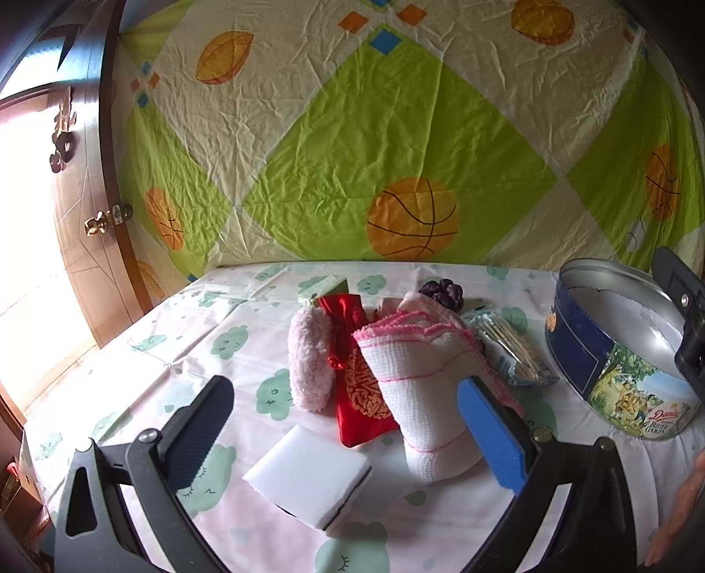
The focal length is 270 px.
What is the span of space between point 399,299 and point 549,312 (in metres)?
0.227

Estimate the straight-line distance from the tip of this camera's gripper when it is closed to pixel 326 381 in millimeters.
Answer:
57

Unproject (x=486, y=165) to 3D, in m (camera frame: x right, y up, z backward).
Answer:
(0.205, 0.198, -0.316)

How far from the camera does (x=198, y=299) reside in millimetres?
446

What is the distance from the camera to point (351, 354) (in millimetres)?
195

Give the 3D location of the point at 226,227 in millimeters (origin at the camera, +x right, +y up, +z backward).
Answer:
(-241, 151, -499)

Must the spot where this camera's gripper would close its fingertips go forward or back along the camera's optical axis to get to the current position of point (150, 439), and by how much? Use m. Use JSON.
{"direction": "back", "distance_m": 0.071}

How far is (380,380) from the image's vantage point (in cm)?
15.2

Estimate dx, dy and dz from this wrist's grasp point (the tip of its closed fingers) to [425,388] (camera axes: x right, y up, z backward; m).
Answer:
(0.046, -0.015, -0.011)

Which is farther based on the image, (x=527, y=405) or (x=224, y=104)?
(x=224, y=104)

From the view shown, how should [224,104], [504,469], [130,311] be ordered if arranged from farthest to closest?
[130,311] → [224,104] → [504,469]

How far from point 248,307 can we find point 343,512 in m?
0.320

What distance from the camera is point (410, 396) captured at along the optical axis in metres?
0.139

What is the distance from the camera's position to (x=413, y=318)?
0.212 m

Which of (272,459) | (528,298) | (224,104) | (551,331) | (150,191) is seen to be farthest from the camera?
(150,191)

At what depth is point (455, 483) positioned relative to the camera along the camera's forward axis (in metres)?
0.135

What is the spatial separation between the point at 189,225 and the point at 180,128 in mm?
224

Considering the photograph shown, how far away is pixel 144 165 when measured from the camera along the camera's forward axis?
1.521 feet

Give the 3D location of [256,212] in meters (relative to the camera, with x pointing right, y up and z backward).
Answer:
(-0.164, 0.165, -0.462)

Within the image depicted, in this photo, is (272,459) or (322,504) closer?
(322,504)

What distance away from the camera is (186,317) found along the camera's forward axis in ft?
1.274

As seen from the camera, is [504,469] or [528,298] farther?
[528,298]

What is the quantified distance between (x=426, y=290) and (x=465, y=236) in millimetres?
157

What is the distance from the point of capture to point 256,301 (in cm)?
40.7

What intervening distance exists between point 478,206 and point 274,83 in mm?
386

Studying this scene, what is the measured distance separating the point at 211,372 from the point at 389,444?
200 millimetres

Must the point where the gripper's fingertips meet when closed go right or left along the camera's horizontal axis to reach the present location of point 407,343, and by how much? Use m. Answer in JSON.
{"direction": "right", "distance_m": 0.037}
